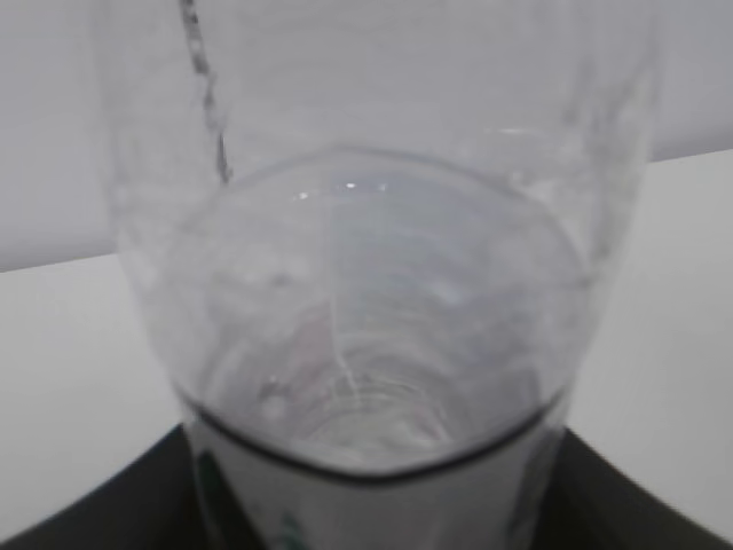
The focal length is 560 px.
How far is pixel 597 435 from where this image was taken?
19.2cm

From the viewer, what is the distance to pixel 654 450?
186 mm

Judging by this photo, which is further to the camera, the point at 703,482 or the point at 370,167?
the point at 370,167

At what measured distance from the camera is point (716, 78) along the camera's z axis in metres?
0.38

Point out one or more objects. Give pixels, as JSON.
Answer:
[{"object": "bottle", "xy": [367, 288]}]

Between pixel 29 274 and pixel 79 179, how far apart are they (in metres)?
0.06

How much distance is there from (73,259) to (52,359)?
10.2cm

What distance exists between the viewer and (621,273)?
272 millimetres

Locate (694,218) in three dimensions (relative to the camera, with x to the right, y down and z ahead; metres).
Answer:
(0.180, -0.021, 0.312)

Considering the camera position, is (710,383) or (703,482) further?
(710,383)

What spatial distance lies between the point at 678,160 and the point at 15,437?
0.40m

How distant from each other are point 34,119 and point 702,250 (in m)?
0.34

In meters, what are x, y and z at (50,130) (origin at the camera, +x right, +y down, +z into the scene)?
(-0.164, -0.065, 0.295)

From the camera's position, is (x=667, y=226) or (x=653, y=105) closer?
(x=667, y=226)

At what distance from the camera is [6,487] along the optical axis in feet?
0.63

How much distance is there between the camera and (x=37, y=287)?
301 mm

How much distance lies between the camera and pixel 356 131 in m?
0.31

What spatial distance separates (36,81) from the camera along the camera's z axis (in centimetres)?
28.3
